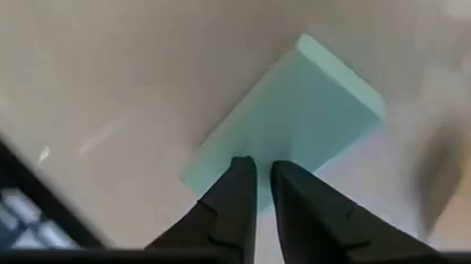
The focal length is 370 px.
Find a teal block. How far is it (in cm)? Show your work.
Position in the image: (311, 107)
Edge pixels: (242, 101), (316, 170)
Apparent size = sqrt((316 - 242)^2 + (170 - 101)^2) = 101 px
Real size: about 2.9 cm
Depth = focal length * real size / apparent size = 370 * 2.9 / 101 = 10.6 cm
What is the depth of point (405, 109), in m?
0.10
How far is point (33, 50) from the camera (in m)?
0.12
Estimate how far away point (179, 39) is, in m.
0.11
